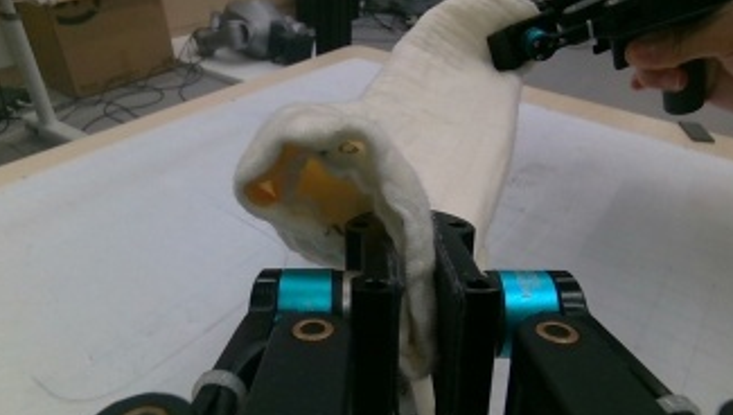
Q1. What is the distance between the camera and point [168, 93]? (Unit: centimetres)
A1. 223 centimetres

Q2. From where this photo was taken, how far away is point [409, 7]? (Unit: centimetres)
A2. 345 centimetres

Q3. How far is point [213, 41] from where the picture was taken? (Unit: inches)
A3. 100 inches

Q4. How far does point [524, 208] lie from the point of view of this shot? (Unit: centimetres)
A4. 35 centimetres

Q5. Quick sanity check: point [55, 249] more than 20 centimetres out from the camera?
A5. yes

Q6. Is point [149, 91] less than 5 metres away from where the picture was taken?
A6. yes

